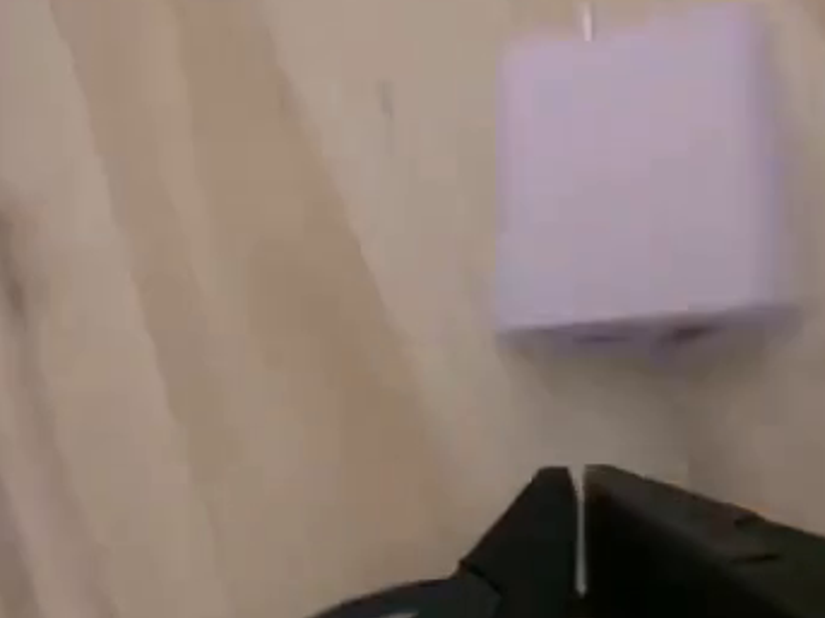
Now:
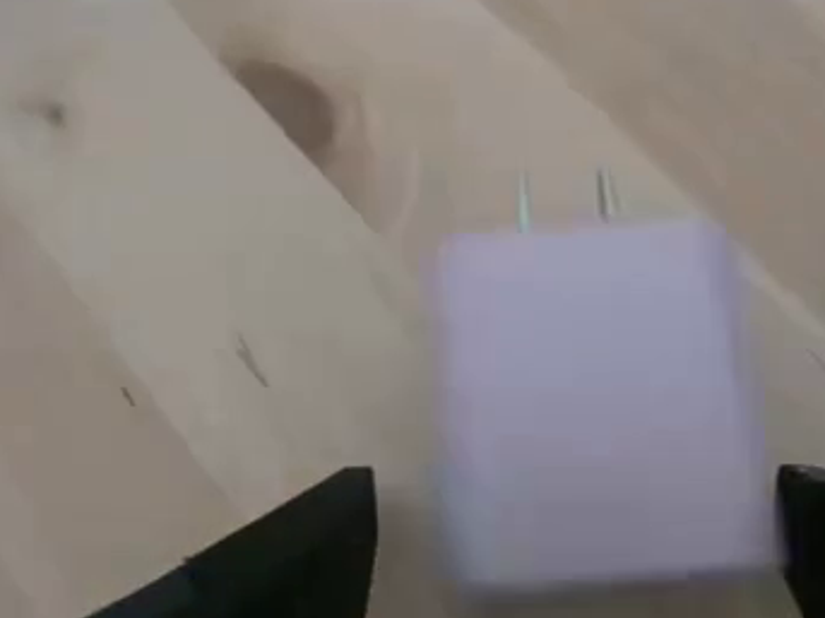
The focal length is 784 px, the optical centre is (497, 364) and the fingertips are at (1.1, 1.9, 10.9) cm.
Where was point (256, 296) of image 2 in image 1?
[407, 57]
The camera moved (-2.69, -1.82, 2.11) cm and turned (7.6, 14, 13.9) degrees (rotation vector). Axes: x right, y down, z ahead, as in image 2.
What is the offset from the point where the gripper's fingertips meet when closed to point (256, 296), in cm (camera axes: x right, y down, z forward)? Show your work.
Match in image 1: (407, 57)
Lens distortion: small
Corrected for the turn = (407, 57) rotated by (-7.6, -14, -13.9) degrees = (150, 209)
Disparity in x = 150 - 256 = -106 px
Pixels from centre = 150 - 497 = -347 px
Depth = (focal length * move right - pixels from centre * move ahead) / disparity = (784 * (-2.69) - (-347) * 2.11) / (-106) = (-2108.96 - (-732.17)) / (-106) = -1376.79 / (-106) = 13.0 cm
Right of the camera = (x - centre x) * depth / focal length = (256 - 497) * 13.0 / 784 = -4.0 cm
Down from the camera = (y - centre y) * depth / focal length = (296 - 364) * 13.0 / 784 = -1.1 cm
Offset = (right, down, depth) - fingertips = (-4.0, -1.1, 13.0) - (1.1, 1.9, 10.9) = (-5.1, -3.0, 2.1) cm
Between the fingers? no
